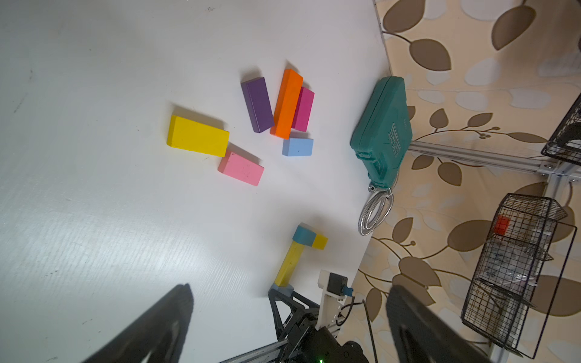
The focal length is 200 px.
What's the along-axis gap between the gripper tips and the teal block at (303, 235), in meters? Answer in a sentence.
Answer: Looking down the gripper's axis, the fingertips are behind the teal block at (303, 235) by 0.260 m.
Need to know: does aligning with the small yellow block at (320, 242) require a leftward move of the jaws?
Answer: No.
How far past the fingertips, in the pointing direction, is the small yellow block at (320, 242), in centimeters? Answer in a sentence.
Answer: Only counting the approach direction, the small yellow block at (320, 242) is forward of the fingertip plane by 29.5 cm.
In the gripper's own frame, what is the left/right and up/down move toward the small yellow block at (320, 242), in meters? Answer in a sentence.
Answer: Move the gripper 0.070 m to the right and 0.244 m down.
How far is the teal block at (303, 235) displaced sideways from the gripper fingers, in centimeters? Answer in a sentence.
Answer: I need to move sideways to line up with the teal block at (303, 235), and the move is 2.7 cm to the right.
